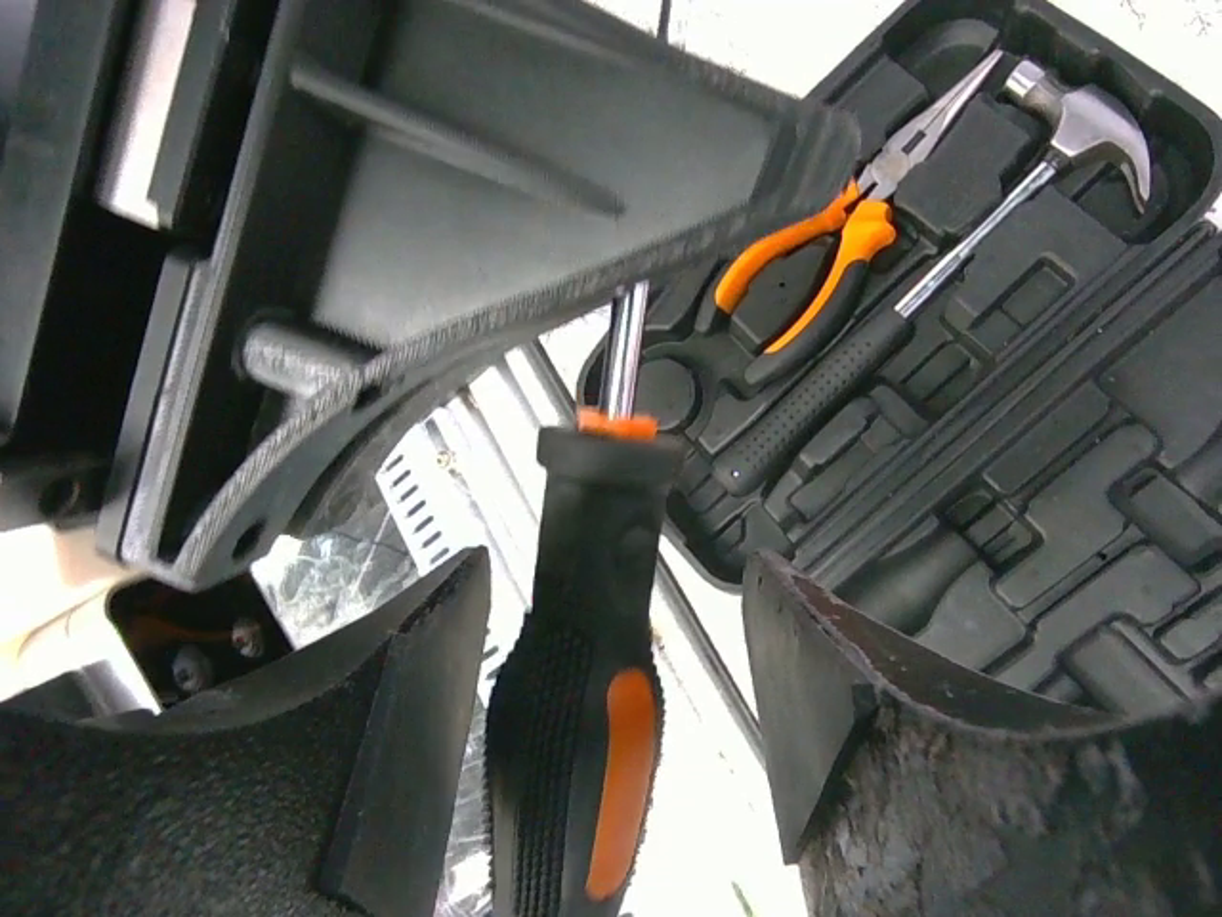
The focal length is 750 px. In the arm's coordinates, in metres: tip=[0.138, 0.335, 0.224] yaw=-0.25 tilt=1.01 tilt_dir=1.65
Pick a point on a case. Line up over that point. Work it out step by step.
Case: at (1012, 495)
Going straight down, the gripper lands at: (614, 560)
Offset right in the picture ≈ 0.072 m
Offset up in the picture ≈ 0.014 m
Picture right, in the arm's axes = (cos(yaw), sin(yaw)) = (cos(-0.25), sin(-0.25)) = (0.969, -0.247)
Picture up, in the arm's axes = (-sin(yaw), cos(yaw)) = (0.247, 0.969)
Move = offset right * picture right + offset up * picture up = 0.072 * (0.969, -0.247) + 0.014 * (0.247, 0.969) = (0.073, -0.004) m
Goal = tip + move = (0.138, 0.335) + (0.073, -0.004) = (0.211, 0.331) m
Length of the move = sqrt(0.073^2 + (-0.004)^2) = 0.073 m
Already lined up (within 0.02 m)? 0.073 >= 0.02, so no
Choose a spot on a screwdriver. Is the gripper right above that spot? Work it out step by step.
Screwdriver: at (575, 707)
Going straight down, the gripper lands at: (614, 560)
Offset right in the picture ≈ 0.009 m (as if seen from straight overhead; perspective puts the point's pixel left of the landing spot)
Offset up in the picture ≈ -0.020 m
Picture right, in the arm's axes = (cos(yaw), sin(yaw)) = (cos(-0.25), sin(-0.25)) = (0.969, -0.247)
Picture up, in the arm's axes = (-sin(yaw), cos(yaw)) = (0.247, 0.969)
Move = offset right * picture right + offset up * picture up = 0.009 * (0.969, -0.247) + (-0.020) * (0.247, 0.969) = (0.004, -0.022) m
Goal = tip + move = (0.138, 0.335) + (0.004, -0.022) = (0.142, 0.313) m
Length of the move = sqrt(0.004^2 + (-0.022)^2) = 0.022 m
Lined up (within 0.02 m)? 0.022 >= 0.02, so no
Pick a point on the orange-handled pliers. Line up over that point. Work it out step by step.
Orange-handled pliers: at (860, 214)
Going straight down, the gripper lands at: (614, 560)
Offset right in the picture ≈ 0.018 m
Offset up in the picture ≈ 0.133 m
Picture right, in the arm's axes = (cos(yaw), sin(yaw)) = (cos(-0.25), sin(-0.25)) = (0.969, -0.247)
Picture up, in the arm's axes = (-sin(yaw), cos(yaw)) = (0.247, 0.969)
Move = offset right * picture right + offset up * picture up = 0.018 * (0.969, -0.247) + 0.133 * (0.247, 0.969) = (0.050, 0.124) m
Goal = tip + move = (0.138, 0.335) + (0.050, 0.124) = (0.188, 0.459) m
Length of the move = sqrt(0.050^2 + 0.124^2) = 0.134 m
Already lined up (within 0.02 m)? 0.134 >= 0.02, so no
